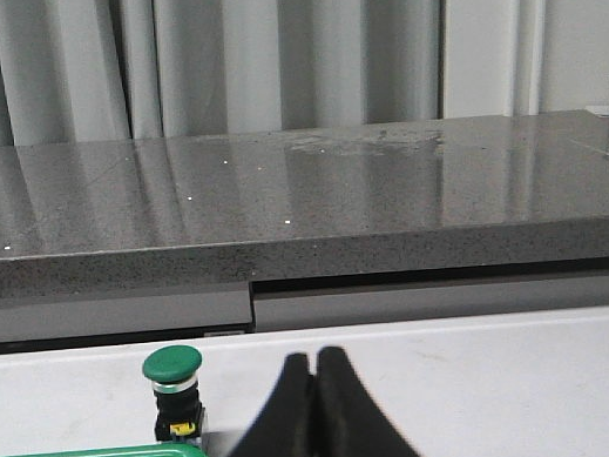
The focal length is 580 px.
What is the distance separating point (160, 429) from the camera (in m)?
0.384

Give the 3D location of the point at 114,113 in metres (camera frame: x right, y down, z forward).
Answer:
(-0.354, -0.214, 1.087)

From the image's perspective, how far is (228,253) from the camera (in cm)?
52.8

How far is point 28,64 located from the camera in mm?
1072

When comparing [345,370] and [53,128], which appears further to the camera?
[53,128]

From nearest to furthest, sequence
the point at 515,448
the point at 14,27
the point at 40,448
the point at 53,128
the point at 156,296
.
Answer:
the point at 515,448 → the point at 40,448 → the point at 156,296 → the point at 14,27 → the point at 53,128

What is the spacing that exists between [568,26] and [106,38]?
843 mm

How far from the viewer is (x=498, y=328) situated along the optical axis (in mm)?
546

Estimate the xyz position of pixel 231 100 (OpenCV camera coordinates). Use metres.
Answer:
(-0.144, -0.252, 1.147)

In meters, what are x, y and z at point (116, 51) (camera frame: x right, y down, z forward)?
(-0.346, -0.327, 1.080)

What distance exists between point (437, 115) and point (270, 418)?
1117 millimetres

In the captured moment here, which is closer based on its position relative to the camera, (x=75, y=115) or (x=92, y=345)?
(x=92, y=345)

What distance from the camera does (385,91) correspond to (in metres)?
1.133

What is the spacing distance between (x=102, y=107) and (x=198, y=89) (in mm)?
179

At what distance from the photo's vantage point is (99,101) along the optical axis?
42.52 inches

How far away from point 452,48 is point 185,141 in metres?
0.526

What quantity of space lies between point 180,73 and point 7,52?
30.1 cm

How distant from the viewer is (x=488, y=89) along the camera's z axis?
43.89 inches

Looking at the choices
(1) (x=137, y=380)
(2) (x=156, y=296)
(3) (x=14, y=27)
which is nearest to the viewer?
(1) (x=137, y=380)

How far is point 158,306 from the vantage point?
560mm

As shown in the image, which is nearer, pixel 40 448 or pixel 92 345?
pixel 40 448

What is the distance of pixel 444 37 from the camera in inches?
43.08

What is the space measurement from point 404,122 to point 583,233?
2.013 ft
